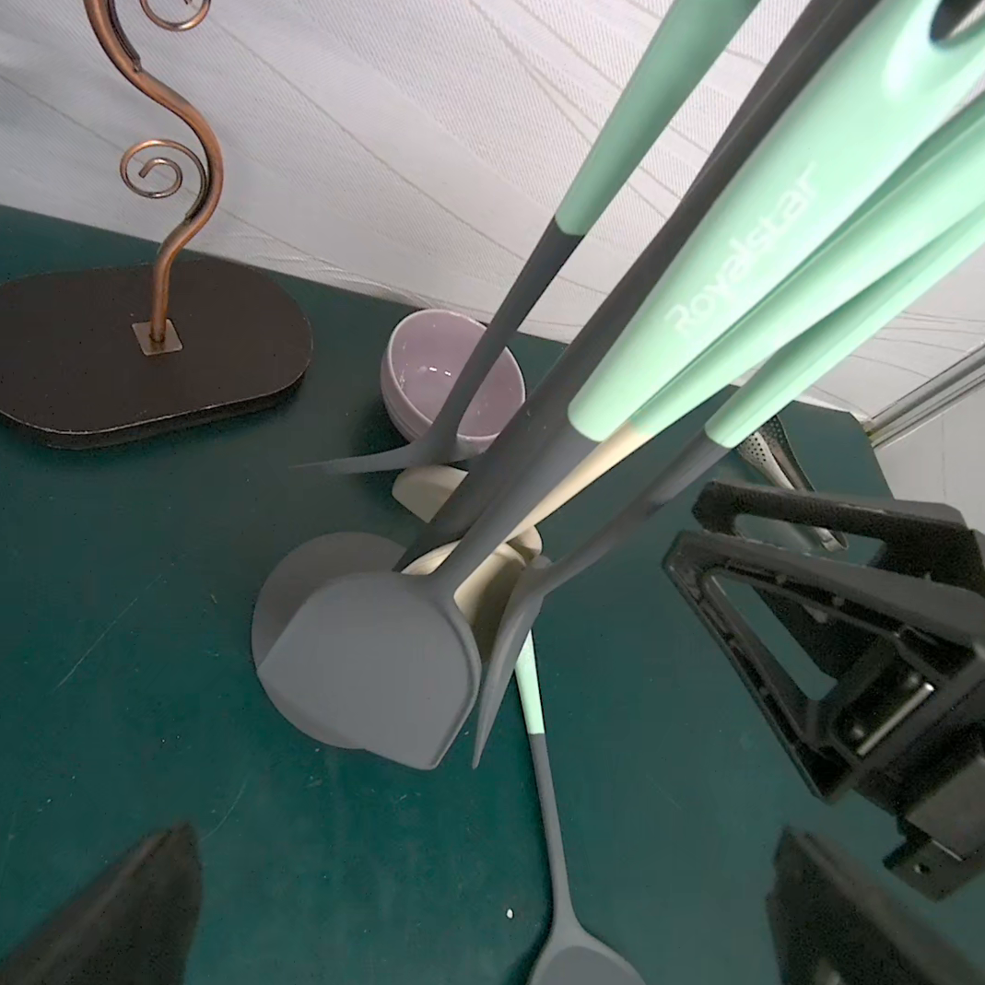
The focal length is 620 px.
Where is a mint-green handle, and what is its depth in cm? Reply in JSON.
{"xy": [891, 83], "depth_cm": 9.0}
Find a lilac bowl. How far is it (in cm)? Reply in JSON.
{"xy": [430, 344], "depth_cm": 49.5}
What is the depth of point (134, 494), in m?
0.39
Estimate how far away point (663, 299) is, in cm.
12.7
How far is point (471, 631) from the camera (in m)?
0.27
